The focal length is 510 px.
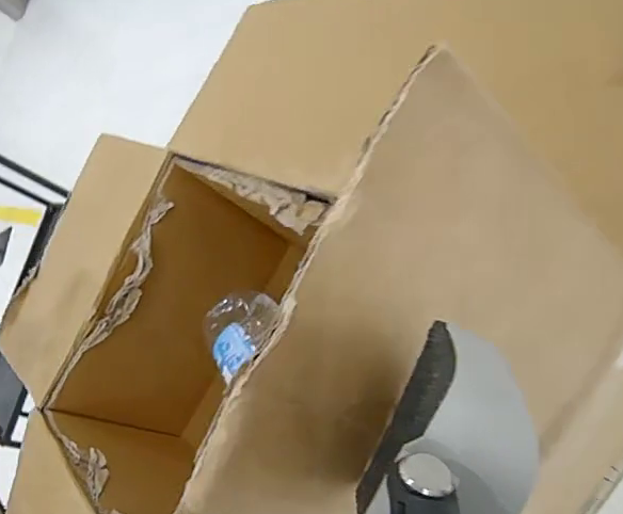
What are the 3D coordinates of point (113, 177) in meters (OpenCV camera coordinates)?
(-0.169, -0.068, 0.419)

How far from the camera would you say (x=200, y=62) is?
6.817ft

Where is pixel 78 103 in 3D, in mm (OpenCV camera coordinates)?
(-1288, -849, 2718)

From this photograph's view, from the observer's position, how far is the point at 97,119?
8.162ft

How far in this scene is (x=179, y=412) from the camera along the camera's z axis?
0.455 meters

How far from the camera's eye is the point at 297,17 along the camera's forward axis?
1.152 feet

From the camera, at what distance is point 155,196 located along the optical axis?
0.378 metres

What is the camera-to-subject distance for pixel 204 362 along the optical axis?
0.453 metres

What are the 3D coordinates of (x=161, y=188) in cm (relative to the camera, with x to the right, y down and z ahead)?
(-11.5, -5.1, 37.7)

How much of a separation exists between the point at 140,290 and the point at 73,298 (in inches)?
2.46

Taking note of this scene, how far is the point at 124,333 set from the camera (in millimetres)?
394

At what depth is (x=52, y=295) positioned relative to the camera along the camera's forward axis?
423 millimetres

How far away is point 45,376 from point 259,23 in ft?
1.045

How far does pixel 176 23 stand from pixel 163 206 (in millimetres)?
2213

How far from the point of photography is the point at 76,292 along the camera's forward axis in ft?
1.305
